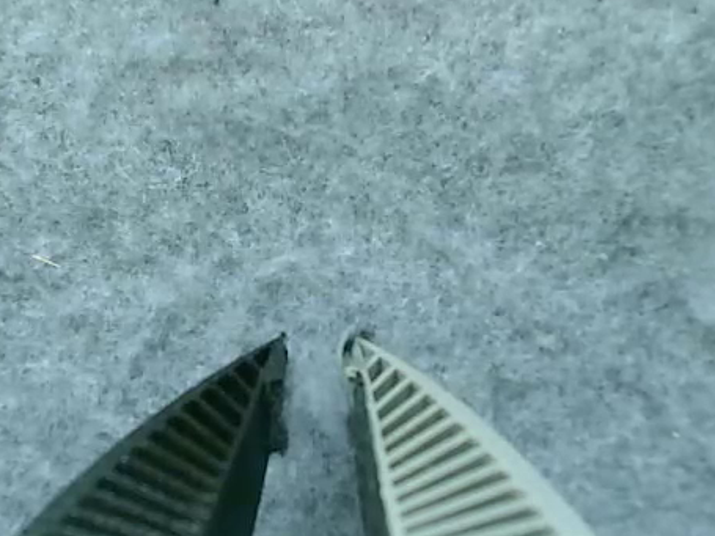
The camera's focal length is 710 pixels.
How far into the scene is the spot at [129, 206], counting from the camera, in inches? 5.6 inches.
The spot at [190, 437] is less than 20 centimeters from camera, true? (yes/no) Yes.
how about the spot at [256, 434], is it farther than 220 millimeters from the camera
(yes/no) No.
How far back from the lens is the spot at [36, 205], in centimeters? 14.6 centimeters.
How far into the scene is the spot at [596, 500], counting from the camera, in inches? 5.2 inches.
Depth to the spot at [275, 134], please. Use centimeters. 14.1 centimeters.
